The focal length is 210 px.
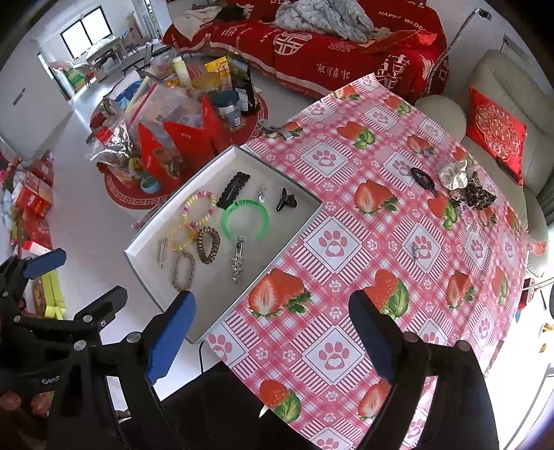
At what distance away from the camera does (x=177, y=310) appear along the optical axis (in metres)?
0.096

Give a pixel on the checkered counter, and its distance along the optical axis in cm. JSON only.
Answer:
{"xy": [381, 222], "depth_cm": 33.8}

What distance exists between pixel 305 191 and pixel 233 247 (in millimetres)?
146

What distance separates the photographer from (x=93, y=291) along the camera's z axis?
893 millimetres

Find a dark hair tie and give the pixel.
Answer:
(423,180)

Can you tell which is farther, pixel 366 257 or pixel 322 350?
pixel 366 257

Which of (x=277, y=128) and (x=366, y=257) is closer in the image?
(x=366, y=257)

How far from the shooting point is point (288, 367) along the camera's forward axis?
0.270 meters

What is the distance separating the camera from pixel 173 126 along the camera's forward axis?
0.481m

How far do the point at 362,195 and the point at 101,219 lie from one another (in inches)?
56.55

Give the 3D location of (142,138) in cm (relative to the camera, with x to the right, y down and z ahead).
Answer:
(-35.0, -26.7, 45.7)

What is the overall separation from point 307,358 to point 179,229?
29.8cm

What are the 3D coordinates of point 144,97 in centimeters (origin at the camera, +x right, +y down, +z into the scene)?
(-48.7, -53.6, 58.0)

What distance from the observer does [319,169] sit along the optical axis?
384 mm

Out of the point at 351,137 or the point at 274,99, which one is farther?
the point at 274,99

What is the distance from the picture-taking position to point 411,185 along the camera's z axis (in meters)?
0.360

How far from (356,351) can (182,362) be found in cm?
81.5

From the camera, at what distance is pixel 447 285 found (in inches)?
11.22

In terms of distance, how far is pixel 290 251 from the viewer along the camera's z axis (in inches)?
13.11

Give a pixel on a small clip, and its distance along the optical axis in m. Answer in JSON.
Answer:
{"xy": [414, 250], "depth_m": 0.311}
